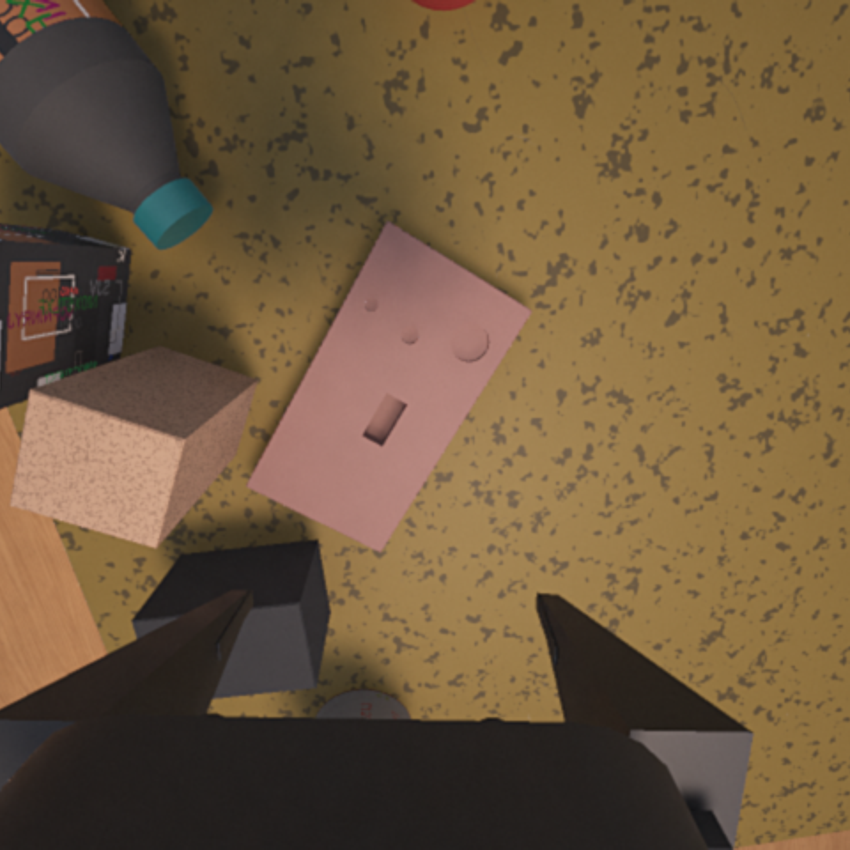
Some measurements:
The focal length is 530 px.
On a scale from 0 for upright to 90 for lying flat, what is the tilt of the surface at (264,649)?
~90°
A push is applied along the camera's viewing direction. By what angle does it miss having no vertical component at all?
~73°
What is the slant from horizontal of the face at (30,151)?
~49°
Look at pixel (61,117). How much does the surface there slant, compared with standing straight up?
~58°
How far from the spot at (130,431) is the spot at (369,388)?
~11.7 centimeters
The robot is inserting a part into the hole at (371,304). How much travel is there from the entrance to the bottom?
~0.3 centimeters
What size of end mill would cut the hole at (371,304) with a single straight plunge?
~0.7 centimeters
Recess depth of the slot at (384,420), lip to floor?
~1.1 centimeters
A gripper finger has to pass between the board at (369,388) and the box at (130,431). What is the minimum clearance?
~1.3 centimeters
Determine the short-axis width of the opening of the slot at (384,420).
~1.3 centimeters
